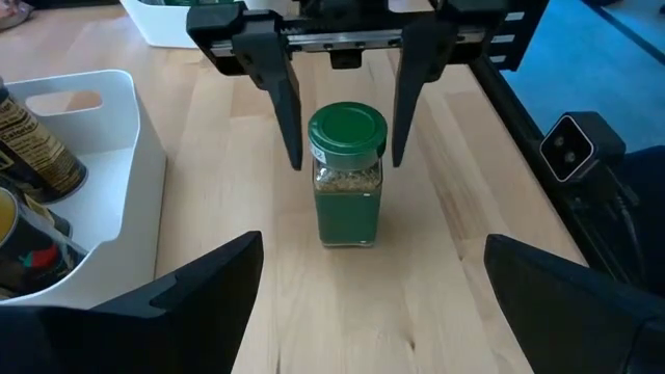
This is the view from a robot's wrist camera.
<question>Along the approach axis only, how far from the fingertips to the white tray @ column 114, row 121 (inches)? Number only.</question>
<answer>8.3</answer>
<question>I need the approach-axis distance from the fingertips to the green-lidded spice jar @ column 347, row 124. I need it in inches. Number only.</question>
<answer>3.7</answer>
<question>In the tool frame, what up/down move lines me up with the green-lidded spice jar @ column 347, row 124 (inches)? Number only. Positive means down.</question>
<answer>-1.0</answer>
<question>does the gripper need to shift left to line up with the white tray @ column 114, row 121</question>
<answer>yep</answer>
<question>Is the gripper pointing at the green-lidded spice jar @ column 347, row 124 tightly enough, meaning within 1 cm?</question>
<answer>nope</answer>
